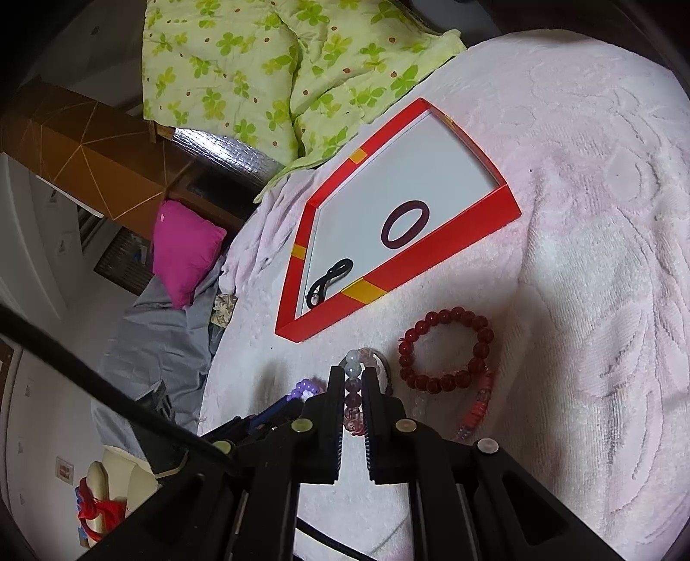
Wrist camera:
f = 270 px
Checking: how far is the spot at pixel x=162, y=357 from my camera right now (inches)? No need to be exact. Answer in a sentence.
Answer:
The spot at pixel x=162, y=357 lies at roughly 30 in from the camera.
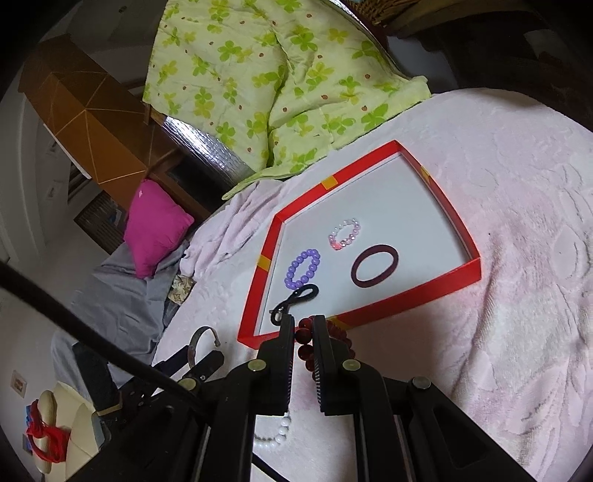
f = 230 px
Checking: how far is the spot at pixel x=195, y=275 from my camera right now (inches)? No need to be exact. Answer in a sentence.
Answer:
The spot at pixel x=195, y=275 lies at roughly 29 in from the camera.
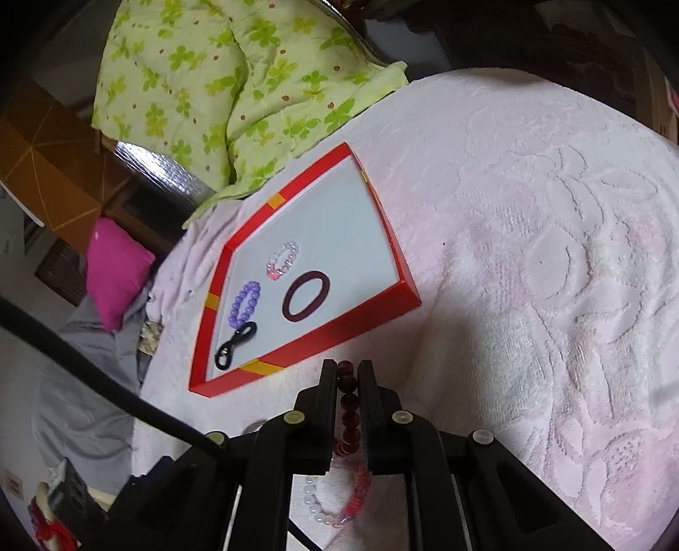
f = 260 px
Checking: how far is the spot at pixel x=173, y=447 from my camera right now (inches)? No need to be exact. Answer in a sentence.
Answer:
The spot at pixel x=173, y=447 lies at roughly 11 in from the camera.
